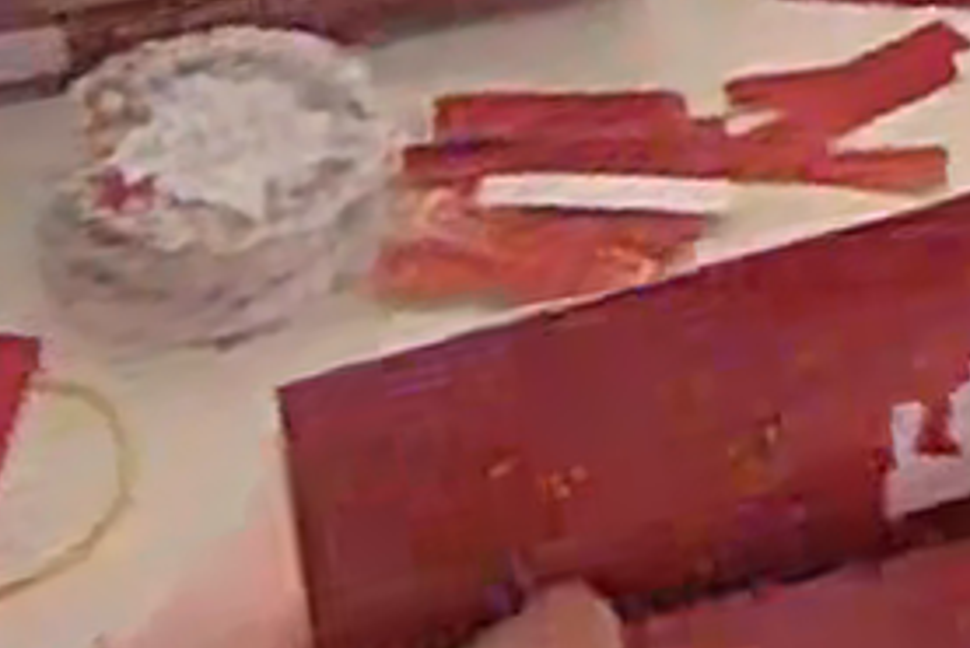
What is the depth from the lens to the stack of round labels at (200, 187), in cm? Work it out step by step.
Edges: (54, 185), (399, 185)
Actual size parallel to the image plane ≈ 8.2 cm
Apparent size = 399 - 54 = 345 px
Focal length ≈ 2500 px
Distance = focal length * actual size / apparent size = 2500 * 8.2 / 345 = 59.4 cm
